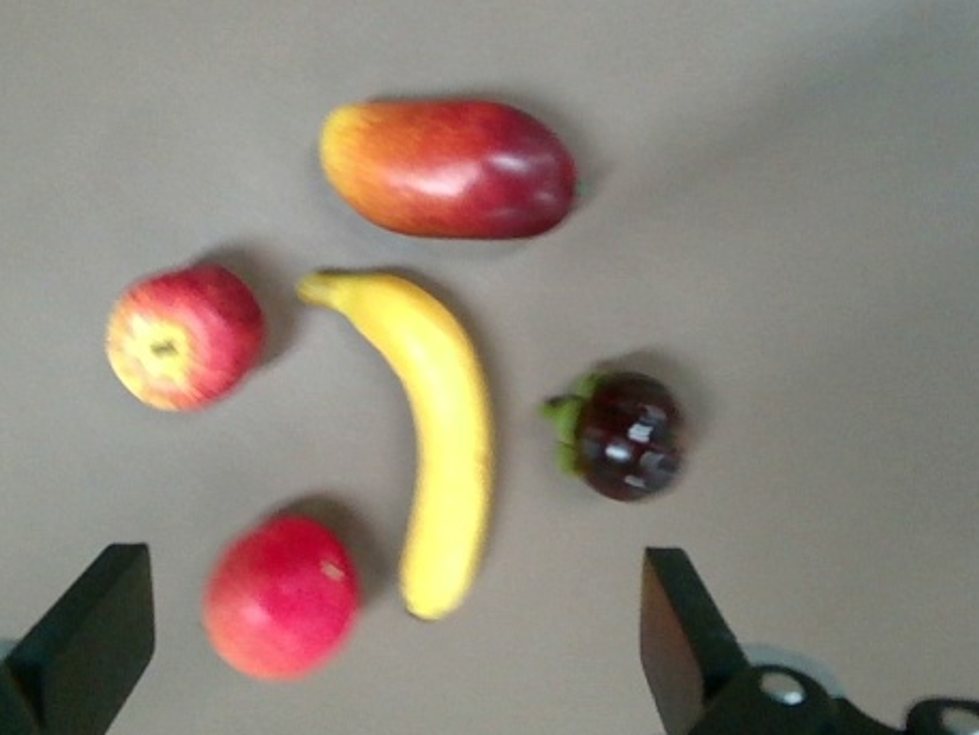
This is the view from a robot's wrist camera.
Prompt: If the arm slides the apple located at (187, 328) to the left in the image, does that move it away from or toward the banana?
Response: away from

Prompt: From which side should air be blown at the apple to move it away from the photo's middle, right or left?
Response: right

